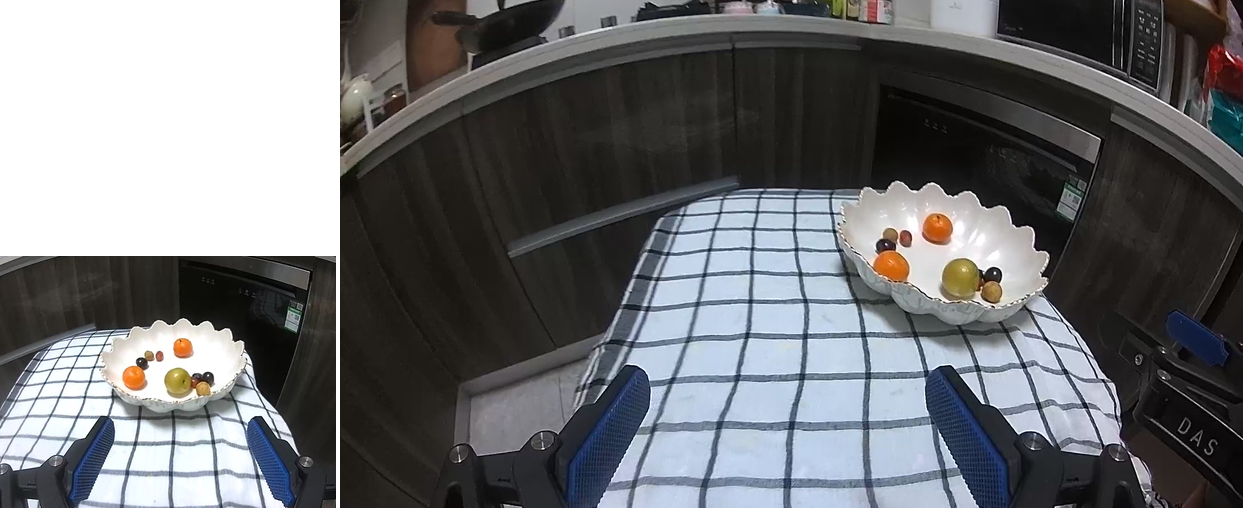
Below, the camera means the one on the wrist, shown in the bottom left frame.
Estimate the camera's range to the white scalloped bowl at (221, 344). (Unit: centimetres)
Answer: 45.9 cm
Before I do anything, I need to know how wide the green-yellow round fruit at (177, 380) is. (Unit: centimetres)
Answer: 4.7 cm
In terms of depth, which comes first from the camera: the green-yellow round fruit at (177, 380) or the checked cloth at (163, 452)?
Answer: The checked cloth
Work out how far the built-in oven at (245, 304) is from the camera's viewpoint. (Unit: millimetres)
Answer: 633 mm
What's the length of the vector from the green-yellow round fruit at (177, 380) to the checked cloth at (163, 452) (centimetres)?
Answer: 12.7 cm
